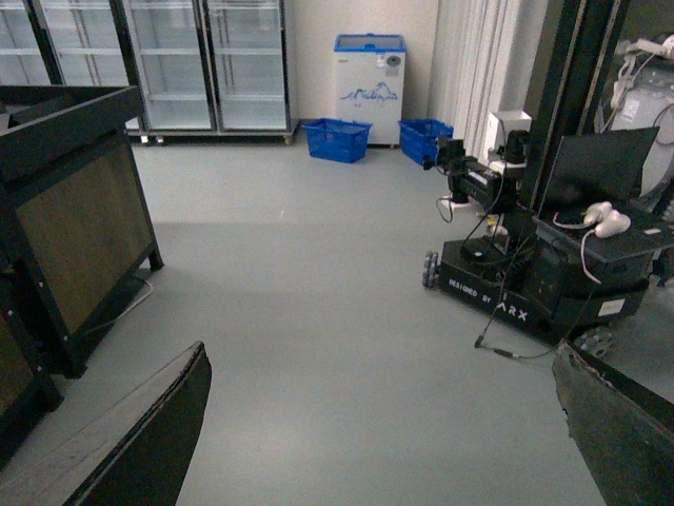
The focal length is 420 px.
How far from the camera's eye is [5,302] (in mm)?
995

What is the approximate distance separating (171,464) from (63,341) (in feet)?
4.434

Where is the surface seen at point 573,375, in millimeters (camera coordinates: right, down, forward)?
(51, 26, 91)

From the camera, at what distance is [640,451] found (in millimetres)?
73

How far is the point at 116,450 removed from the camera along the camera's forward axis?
6.8 cm

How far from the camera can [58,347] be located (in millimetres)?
1196

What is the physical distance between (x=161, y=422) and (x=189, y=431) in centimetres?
1.1

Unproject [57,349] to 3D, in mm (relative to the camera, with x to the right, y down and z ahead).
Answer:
(-807, 263, 1197)

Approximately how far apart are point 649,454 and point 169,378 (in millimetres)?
88

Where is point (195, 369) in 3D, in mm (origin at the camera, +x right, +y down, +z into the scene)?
(-31, 24, 92)

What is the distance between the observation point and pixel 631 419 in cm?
7.4

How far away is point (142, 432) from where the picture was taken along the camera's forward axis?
0.074m

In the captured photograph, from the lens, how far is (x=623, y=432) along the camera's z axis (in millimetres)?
76

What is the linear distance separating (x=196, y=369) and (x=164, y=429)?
1.5 centimetres

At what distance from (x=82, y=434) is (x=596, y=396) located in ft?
0.312

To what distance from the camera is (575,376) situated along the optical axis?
0.294 feet

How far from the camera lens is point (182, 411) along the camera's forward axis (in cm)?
8.6
